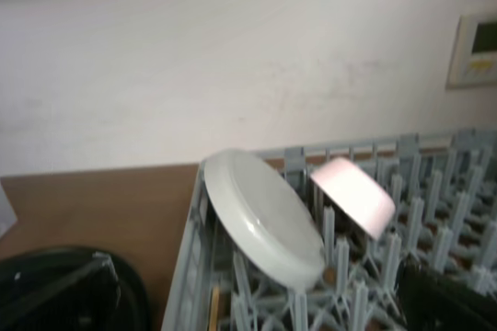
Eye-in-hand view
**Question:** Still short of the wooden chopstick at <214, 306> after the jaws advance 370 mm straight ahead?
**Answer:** No.

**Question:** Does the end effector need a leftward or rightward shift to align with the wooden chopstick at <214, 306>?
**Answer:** left

